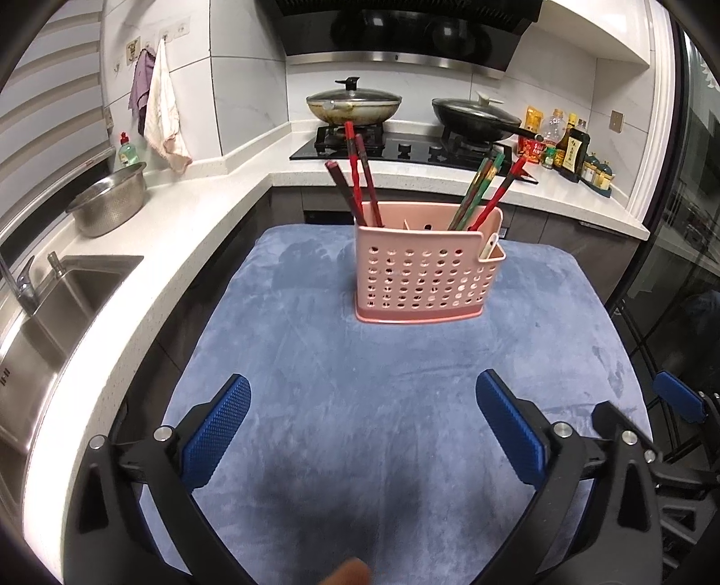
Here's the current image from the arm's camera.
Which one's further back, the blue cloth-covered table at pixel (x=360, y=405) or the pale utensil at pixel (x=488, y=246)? The pale utensil.
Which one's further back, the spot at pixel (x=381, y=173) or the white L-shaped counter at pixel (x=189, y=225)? The spot at pixel (x=381, y=173).
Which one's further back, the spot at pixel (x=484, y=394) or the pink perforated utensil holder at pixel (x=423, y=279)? The pink perforated utensil holder at pixel (x=423, y=279).
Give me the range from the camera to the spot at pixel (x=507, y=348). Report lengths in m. 0.338 m.
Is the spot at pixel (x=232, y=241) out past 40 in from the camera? Nope.
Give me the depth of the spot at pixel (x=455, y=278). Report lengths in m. 0.321 m.
